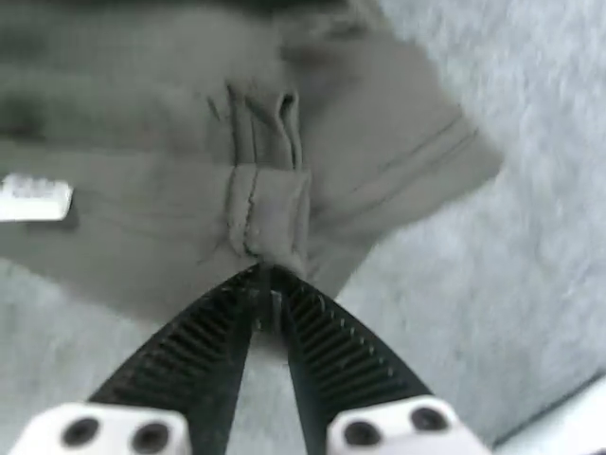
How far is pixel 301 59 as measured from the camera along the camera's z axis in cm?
13.9

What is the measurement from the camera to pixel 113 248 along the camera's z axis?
0.519 ft

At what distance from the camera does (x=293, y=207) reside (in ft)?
0.496

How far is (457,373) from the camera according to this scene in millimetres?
188

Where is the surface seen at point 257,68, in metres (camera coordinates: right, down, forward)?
(-0.013, -0.050, 0.140)

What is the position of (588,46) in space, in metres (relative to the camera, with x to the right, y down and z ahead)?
(0.097, -0.058, 0.143)

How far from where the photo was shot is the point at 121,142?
0.476 ft

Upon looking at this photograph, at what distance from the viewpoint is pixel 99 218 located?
154 millimetres

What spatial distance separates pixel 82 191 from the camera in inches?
5.89

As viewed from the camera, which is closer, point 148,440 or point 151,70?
point 148,440

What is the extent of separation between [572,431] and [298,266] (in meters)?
0.140

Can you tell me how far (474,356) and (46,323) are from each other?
17.9 centimetres

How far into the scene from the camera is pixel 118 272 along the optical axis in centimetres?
16.1

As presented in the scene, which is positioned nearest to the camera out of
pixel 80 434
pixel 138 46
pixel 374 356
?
pixel 80 434

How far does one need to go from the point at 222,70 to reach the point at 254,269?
65mm

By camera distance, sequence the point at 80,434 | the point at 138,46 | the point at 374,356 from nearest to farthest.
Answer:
the point at 80,434 < the point at 374,356 < the point at 138,46

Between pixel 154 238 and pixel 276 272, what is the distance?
5.0cm

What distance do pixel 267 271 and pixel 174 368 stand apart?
0.052 meters

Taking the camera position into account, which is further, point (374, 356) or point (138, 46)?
point (138, 46)

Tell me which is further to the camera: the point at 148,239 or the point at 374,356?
the point at 148,239

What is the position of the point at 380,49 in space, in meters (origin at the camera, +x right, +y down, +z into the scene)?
(0.026, -0.055, 0.137)

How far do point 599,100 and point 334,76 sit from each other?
9.4cm

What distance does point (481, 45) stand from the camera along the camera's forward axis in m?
0.143
